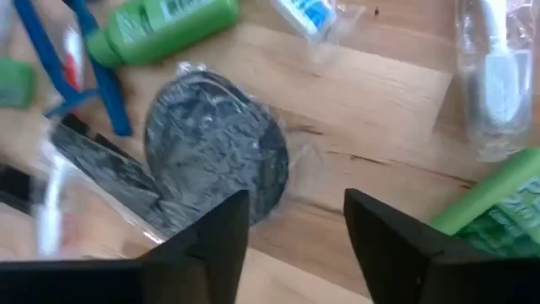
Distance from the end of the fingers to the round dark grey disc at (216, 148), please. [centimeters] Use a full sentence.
Measured from the fingertips, the round dark grey disc at (216, 148) is 5.9 centimeters away.
